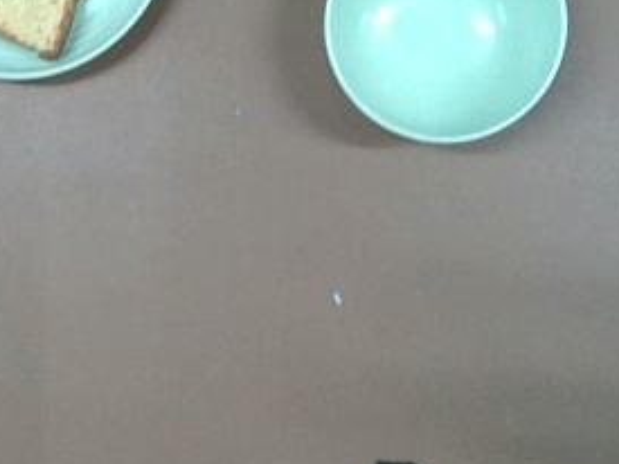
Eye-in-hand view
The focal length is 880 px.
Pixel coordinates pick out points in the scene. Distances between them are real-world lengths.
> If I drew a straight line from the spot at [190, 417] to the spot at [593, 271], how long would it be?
The spot at [593, 271] lies at a distance from the spot at [190, 417] of about 26.7cm.
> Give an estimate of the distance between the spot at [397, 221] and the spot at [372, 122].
Between the spot at [397, 221] and the spot at [372, 122], the distance is 6.4cm.
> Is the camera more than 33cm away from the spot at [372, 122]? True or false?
True
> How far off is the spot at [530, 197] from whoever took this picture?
The range from the camera to the spot at [530, 197] is 56.8cm.
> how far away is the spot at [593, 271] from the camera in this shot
Judging by eye, the spot at [593, 271] is 57.2cm from the camera.
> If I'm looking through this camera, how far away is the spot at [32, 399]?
In camera coordinates, the spot at [32, 399] has a depth of 55.7cm.
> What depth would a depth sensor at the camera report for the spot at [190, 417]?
Along the camera's viewing axis, the spot at [190, 417] is 56.3cm out.
